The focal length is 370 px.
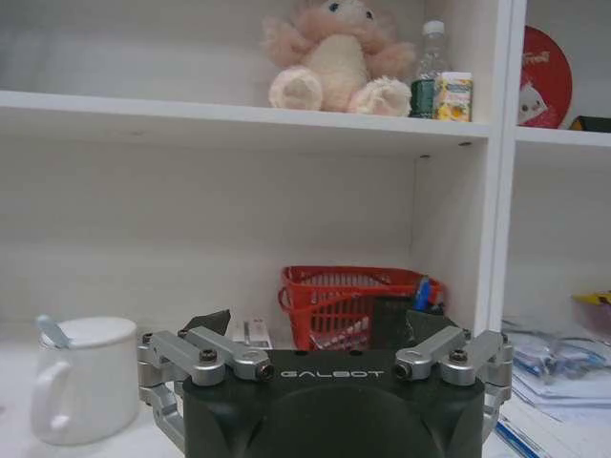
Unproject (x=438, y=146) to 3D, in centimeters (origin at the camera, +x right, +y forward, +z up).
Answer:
(21.0, 56.7, 13.1)

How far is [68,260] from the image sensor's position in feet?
2.22

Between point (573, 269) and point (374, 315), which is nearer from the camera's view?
point (374, 315)

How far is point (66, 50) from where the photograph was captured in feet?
2.13

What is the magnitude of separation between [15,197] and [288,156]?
49.4 cm

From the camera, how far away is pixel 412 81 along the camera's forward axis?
23.34 inches

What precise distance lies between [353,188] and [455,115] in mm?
238

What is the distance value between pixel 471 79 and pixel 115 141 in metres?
0.59

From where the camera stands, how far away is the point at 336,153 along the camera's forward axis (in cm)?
68.2

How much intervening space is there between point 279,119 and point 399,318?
286 mm

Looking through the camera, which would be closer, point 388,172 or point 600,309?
point 388,172

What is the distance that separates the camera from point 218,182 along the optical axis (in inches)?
27.21

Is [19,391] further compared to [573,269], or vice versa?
[573,269]

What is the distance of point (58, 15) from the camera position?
643 mm

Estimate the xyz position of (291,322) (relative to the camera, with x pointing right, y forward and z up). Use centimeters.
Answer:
(-1.4, 59.2, -14.4)

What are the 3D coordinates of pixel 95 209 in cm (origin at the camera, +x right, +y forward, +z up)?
(-37.1, 67.4, 4.1)

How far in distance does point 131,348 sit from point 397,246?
1.690 feet

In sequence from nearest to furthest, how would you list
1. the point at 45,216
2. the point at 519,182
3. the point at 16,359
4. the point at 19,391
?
the point at 19,391, the point at 16,359, the point at 45,216, the point at 519,182

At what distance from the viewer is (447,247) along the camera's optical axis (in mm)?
592

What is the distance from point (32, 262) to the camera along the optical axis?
0.67 m

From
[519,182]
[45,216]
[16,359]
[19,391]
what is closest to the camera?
[19,391]

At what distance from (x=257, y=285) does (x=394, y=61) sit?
1.491ft

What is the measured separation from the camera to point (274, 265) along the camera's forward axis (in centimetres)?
71.2
